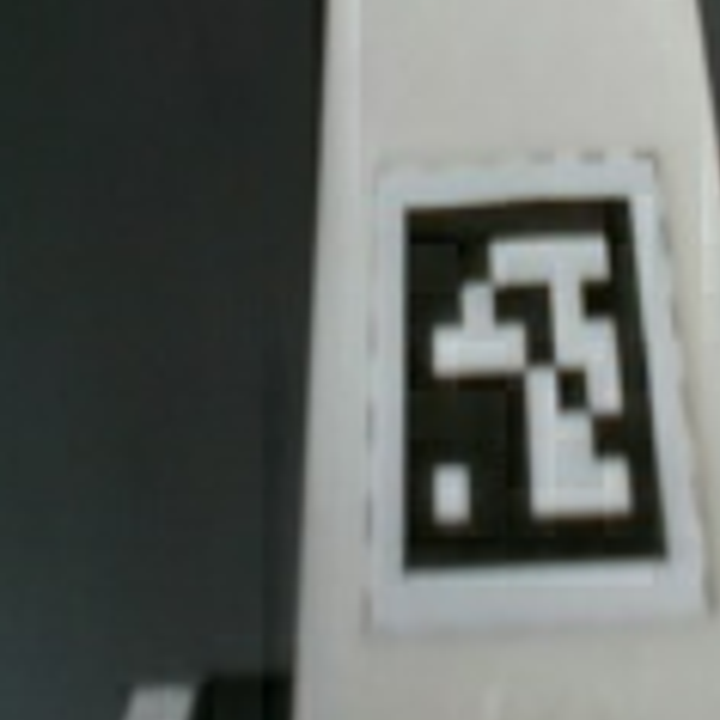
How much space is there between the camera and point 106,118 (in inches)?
8.30

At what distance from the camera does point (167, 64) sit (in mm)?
211

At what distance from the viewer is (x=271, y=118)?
212mm

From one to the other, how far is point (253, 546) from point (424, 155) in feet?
0.446

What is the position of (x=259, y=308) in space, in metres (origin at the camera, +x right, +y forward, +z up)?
(-0.022, 0.212, 0.006)

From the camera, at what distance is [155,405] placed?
21.1 cm

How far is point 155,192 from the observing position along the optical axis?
0.693ft

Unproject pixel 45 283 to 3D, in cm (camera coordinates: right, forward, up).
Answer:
(-6.5, 21.0, 0.9)

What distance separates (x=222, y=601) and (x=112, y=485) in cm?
2.7

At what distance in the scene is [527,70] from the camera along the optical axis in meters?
0.084

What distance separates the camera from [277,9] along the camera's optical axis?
212mm

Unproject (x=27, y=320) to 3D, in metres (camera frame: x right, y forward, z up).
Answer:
(-0.069, 0.210, 0.005)

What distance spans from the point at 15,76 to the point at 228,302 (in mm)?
51

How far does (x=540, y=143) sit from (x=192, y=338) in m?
0.140

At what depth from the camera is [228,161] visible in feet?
0.695

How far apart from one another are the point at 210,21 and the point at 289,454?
0.056 meters

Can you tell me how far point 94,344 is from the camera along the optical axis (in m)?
0.211
